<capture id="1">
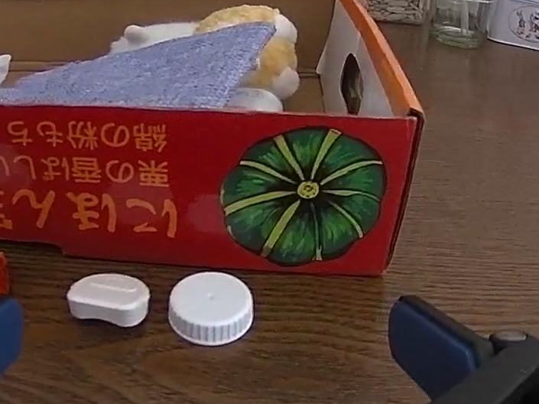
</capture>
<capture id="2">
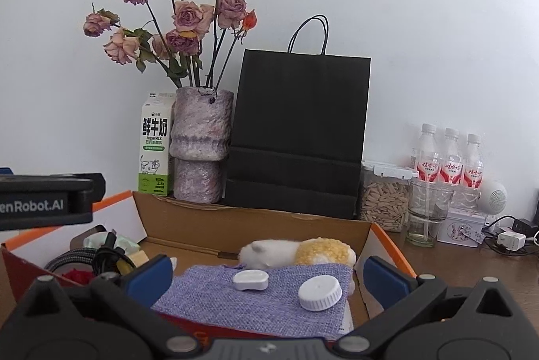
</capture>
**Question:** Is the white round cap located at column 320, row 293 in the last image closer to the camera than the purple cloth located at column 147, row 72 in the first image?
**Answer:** Yes

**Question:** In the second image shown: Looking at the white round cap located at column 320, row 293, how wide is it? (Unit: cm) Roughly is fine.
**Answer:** Roughly 3 cm

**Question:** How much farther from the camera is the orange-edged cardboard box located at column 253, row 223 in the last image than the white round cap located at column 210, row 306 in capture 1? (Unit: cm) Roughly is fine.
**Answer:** 17 cm

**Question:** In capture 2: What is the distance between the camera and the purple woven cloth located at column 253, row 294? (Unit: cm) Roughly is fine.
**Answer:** Roughly 21 cm

